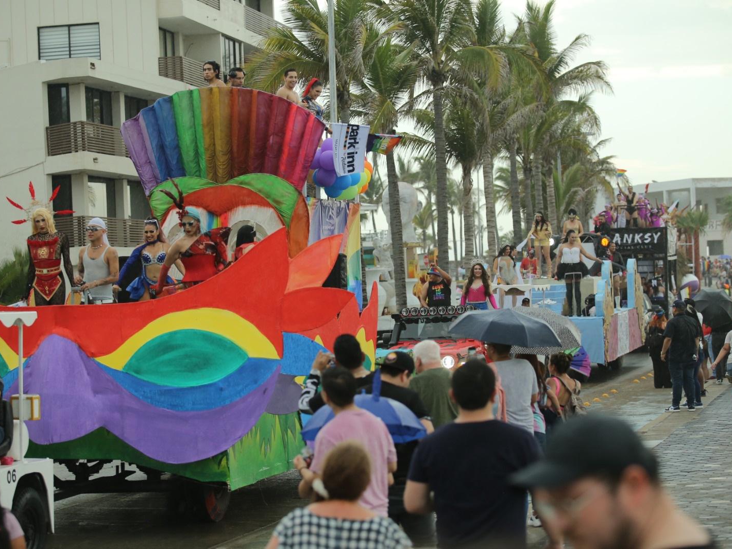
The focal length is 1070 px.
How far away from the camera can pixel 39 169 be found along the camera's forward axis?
34013mm

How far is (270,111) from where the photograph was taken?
1196cm

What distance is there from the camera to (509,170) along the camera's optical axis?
73142 mm

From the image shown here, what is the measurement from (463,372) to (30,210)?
24.5ft

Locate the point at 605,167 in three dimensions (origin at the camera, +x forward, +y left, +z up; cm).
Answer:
(6424, -1432, 642)

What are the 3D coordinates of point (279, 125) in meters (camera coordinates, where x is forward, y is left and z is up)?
(11.99, 0.97, 1.66)

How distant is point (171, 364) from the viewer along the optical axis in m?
9.22

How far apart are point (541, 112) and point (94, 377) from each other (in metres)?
35.5

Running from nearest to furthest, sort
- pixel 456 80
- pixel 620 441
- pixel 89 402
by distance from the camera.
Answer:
1. pixel 620 441
2. pixel 89 402
3. pixel 456 80

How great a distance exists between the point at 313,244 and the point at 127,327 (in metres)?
2.63

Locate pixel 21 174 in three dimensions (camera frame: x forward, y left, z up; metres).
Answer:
(34.23, 11.02, 3.19)

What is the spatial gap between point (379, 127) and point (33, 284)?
67.8 ft

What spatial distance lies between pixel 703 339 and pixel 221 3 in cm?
2643

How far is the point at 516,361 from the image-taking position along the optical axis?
8127 millimetres

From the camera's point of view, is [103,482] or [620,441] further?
[103,482]

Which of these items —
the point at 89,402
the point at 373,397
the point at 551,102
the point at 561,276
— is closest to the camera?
the point at 373,397

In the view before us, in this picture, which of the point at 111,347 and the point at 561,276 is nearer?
the point at 111,347

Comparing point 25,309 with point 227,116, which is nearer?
point 25,309

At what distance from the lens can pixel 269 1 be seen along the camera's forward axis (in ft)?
149

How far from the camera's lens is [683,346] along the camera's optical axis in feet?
53.5

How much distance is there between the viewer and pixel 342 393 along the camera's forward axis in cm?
567

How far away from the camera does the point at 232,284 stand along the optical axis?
944cm

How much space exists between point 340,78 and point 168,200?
62.5 feet
